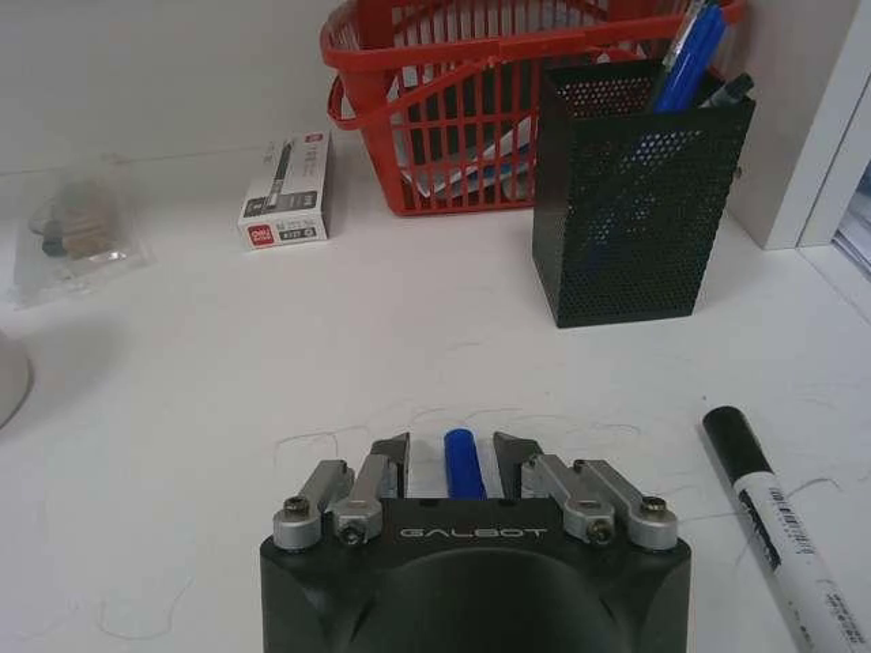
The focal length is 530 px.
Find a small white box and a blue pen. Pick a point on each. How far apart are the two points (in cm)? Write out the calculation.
Small white box: at (287, 191), depth ≈ 38.1 cm
Blue pen: at (463, 461), depth ≈ 20.9 cm
Difference in the image plane ≈ 19.0 cm
Depth difference = 38.1 - 20.9 = 17.2 cm
Total distance = √(difference in the image plane² + depth difference²) = √(19.0² + 17.2²) = 25.6 cm
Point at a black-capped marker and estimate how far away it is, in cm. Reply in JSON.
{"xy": [776, 523], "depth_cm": 18.1}
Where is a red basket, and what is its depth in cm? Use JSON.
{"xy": [449, 123], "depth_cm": 32.0}
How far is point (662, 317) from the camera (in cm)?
27.7
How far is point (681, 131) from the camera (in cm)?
21.3
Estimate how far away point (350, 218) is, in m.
0.388
